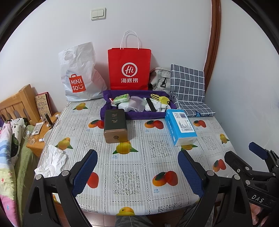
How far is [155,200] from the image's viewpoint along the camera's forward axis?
24.2 cm

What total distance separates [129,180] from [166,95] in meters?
0.486

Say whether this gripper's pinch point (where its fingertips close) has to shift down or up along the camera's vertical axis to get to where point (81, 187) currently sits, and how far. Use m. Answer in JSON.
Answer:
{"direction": "down", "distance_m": 0.021}

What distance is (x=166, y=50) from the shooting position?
1.893 feet

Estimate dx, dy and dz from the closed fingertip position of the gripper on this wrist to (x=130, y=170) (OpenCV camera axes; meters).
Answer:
(-0.022, 0.118, 0.181)

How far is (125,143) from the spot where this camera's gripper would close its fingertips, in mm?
266

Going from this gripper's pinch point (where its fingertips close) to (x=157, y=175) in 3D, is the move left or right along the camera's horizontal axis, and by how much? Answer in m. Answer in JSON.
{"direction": "right", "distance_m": 0.062}

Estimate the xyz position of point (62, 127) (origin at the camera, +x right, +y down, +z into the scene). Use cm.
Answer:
(-34.8, 3.0, 41.0)

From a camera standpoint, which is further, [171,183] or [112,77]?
[112,77]

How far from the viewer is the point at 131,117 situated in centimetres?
46.8

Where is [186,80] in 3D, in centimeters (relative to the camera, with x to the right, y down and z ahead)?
(28.9, -24.6, 55.6)

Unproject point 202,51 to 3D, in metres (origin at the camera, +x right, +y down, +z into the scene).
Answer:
(0.489, -0.530, 0.572)

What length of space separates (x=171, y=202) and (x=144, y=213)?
0.273 ft

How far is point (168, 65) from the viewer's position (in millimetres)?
651

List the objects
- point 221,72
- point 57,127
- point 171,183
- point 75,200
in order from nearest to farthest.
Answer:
point 75,200
point 171,183
point 57,127
point 221,72

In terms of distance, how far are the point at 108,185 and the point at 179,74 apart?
621mm

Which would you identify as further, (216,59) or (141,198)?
(216,59)

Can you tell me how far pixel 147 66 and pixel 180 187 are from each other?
0.578m

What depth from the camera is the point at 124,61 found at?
502 millimetres

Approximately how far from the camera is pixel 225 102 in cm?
54.8

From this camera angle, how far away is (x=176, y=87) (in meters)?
0.557

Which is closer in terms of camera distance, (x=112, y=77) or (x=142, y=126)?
(x=142, y=126)

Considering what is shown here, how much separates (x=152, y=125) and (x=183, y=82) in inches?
12.85

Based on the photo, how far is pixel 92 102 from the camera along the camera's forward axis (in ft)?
1.828

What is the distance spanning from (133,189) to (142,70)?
0.555m

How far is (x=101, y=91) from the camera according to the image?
566mm

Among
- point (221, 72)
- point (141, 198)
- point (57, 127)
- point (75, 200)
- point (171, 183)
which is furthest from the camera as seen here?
point (221, 72)
